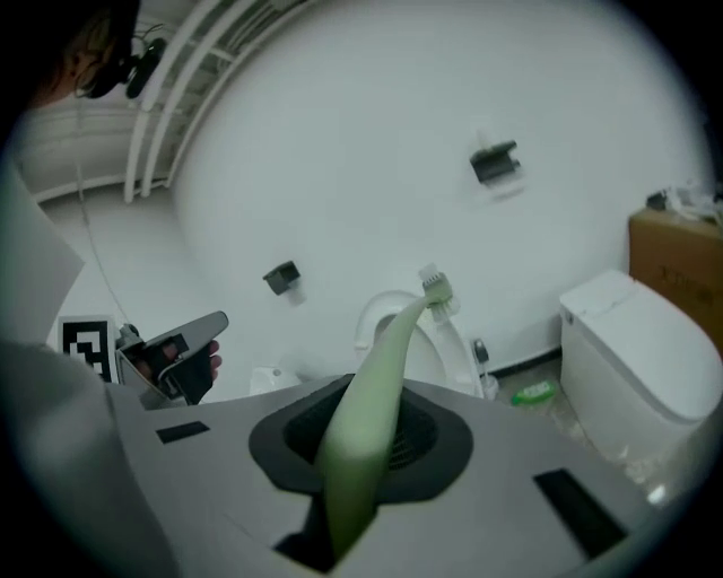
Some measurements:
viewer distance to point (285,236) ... 33.4 inches
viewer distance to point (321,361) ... 44.3 inches
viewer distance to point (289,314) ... 41.0 inches
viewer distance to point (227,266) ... 42.2 inches
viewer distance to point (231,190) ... 32.8 inches
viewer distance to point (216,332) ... 6.5 inches
